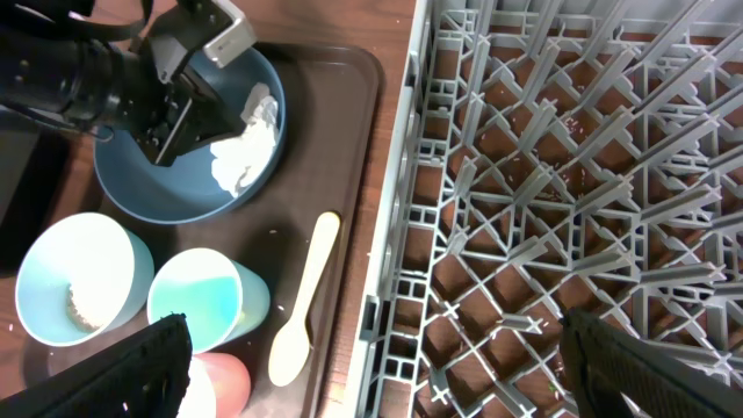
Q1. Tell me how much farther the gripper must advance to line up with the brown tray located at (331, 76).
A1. 36.7 cm

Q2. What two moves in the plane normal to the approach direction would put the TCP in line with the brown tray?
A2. 4.3 cm left and 3.0 cm up

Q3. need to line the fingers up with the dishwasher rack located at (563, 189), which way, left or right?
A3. Right

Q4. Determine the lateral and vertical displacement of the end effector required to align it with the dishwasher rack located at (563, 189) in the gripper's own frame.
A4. 17.3 cm right and 5.4 cm down

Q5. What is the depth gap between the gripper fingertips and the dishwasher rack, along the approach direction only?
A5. 24.1 cm

